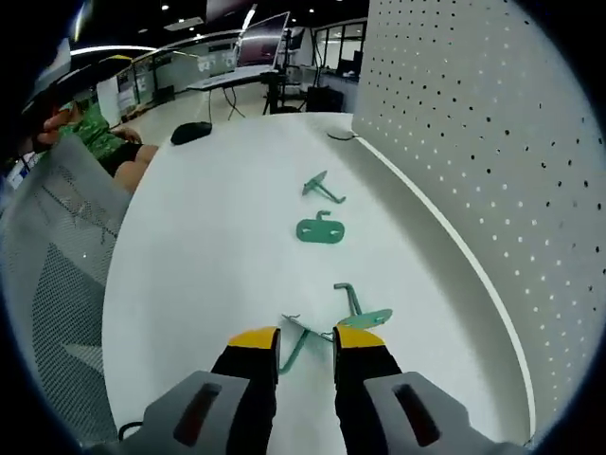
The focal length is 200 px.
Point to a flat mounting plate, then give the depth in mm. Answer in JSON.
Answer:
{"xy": [321, 229], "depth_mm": 182}

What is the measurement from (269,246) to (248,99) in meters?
4.650

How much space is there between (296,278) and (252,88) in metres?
4.810

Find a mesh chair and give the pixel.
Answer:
(51,285)

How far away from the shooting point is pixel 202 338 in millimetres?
123

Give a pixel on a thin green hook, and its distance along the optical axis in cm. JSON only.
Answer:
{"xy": [295, 348], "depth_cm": 12.7}

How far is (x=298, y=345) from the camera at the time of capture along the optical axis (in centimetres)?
12.8

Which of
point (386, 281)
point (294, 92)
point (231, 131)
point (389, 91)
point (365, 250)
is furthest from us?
point (294, 92)

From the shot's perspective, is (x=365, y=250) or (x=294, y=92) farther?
(x=294, y=92)

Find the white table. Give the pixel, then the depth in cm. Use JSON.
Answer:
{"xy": [207, 245], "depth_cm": 18.0}

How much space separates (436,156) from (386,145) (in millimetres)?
106

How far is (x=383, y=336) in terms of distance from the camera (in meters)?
0.135

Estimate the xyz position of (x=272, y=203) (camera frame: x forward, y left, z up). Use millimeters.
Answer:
(225, 39, 35)

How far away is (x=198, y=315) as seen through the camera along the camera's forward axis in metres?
0.135

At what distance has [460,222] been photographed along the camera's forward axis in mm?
194

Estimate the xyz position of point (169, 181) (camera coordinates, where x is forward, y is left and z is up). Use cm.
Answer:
(24.9, 21.0, 8.1)

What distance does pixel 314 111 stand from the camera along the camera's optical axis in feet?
7.456

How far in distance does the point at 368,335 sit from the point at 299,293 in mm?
81

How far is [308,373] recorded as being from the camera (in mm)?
115

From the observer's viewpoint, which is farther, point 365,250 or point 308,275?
point 365,250

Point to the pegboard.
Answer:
(492, 142)

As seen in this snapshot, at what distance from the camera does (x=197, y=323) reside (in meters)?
0.130
